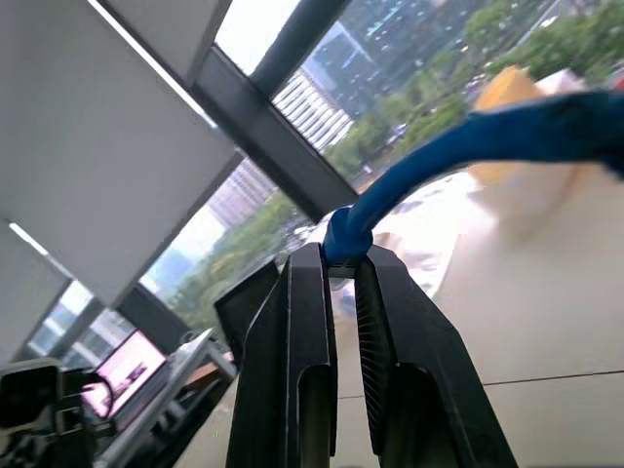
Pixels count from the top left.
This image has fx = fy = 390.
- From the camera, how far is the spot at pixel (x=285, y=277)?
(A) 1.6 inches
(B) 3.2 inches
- (B)
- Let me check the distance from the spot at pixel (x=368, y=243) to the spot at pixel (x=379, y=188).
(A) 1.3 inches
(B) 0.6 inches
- (B)
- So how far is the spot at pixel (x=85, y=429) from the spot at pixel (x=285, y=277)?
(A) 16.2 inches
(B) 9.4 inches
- (B)
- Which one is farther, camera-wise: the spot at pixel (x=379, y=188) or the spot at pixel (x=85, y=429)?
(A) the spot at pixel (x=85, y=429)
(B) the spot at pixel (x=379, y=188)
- (A)
